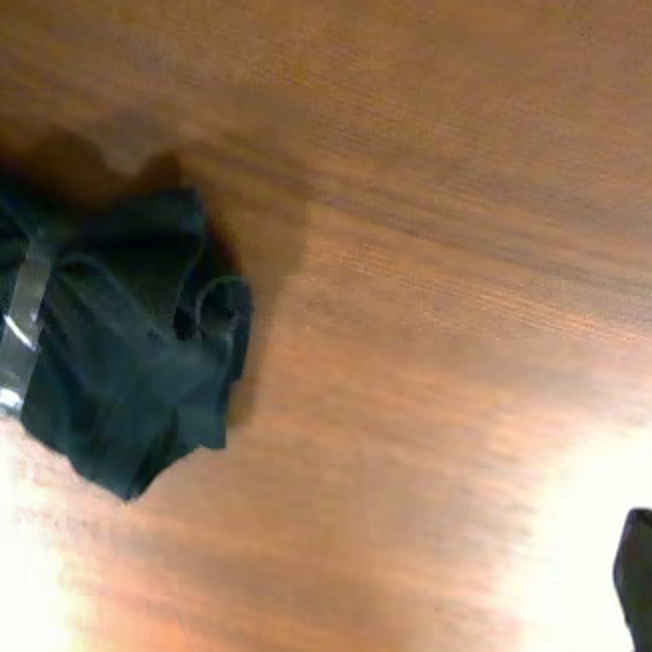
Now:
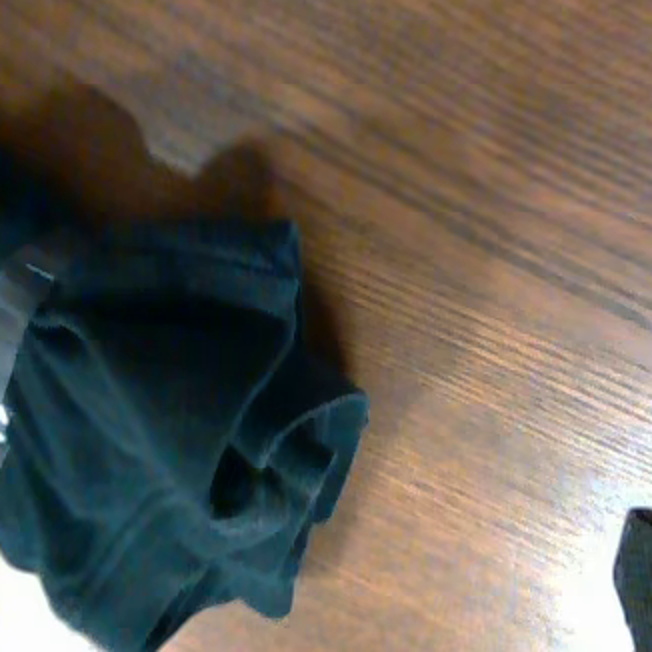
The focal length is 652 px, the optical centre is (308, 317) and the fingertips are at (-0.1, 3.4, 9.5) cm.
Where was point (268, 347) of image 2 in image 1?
[191, 249]
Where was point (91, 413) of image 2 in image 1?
[94, 309]
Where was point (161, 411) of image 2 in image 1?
[139, 288]
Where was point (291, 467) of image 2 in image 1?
[212, 322]
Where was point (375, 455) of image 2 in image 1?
[262, 333]
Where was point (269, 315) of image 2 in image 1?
[191, 234]
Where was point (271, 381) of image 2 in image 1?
[194, 268]
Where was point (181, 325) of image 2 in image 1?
[144, 246]
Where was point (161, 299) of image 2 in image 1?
[131, 235]
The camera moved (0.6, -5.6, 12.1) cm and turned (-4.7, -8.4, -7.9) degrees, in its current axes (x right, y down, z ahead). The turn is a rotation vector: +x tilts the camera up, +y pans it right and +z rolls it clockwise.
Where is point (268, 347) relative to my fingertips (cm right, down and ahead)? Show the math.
Same point in image 1: (191, 249)
Lens distortion: small
Corrected for the turn = (191, 249) rotated by (4.7, 8.4, 7.9) degrees = (301, 187)
Parallax in y = 187 - 347 = -160 px
Pixels from centre = 187 - 317 = -130 px
Depth = (focal length × move down - pixels from centre × move ahead) / parallax = (652 × (-5.6) - (-130) × 12.1) / (-160) = (-3651.2 - (-1573)) / (-160) = -2078.2 / (-160) = 13.0 cm
Right of the camera = (x - centre x) × depth / focal length = (268 - 308) × 13.0 / 652 = -0.8 cm
Down from the camera = (y - centre y) × depth / focal length = (347 - 317) × 13.0 / 652 = 0.6 cm
From the fingertips = (right, down, depth) - fingertips = (-0.8, 0.6, 13.0) - (-0.1, 3.4, 9.5) = (-0.7, -2.8, 3.5) cm
Would the fingertips close on that exact spot? no
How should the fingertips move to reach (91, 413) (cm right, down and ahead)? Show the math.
Same point in image 1: (94, 309)
Lens distortion: small
Corrected for the turn = (94, 309) rotated by (4.7, 8.4, 7.9) degrees = (201, 235)
Parallax in y = 235 - 413 = -178 px
Pixels from centre = 235 - 317 = -82 px
Depth = (focal length × move down - pixels from centre × move ahead) / parallax = (652 × (-5.6) - (-82) × 12.1) / (-178) = (-3651.2 - (-992.2)) / (-178) = -2659 / (-178) = 14.9 cm
Right of the camera = (x - centre x) × depth / focal length = (91 - 308) × 14.9 / 652 = -5.0 cm
Down from the camera = (y - centre y) × depth / focal length = (413 - 317) × 14.9 / 652 = 2.2 cm
From the fingertips = (right, down, depth) - fingertips = (-5.0, 2.2, 14.9) - (-0.1, 3.4, 9.5) = (-4.9, -1.2, 5.4) cm
Would the fingertips close on that exact spot? no
